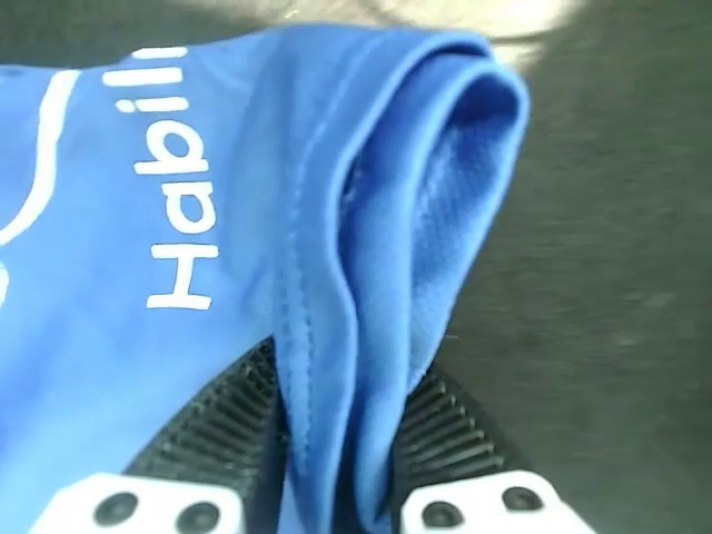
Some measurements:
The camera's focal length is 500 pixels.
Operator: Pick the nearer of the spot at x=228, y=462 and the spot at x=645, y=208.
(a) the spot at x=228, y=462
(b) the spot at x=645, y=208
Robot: a
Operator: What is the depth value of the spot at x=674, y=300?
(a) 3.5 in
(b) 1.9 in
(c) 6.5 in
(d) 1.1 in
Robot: c
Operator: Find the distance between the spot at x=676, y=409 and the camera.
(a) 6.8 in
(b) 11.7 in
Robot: a
